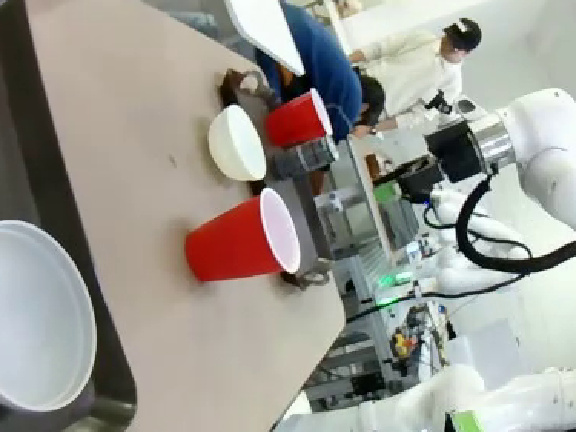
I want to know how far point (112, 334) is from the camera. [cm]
40.5 cm.
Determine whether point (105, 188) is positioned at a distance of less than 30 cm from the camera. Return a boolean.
False
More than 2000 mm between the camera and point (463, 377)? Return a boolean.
False
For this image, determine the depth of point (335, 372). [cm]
290.5 cm.
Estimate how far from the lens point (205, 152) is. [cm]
76.6 cm.
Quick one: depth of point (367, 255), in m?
2.797 m.
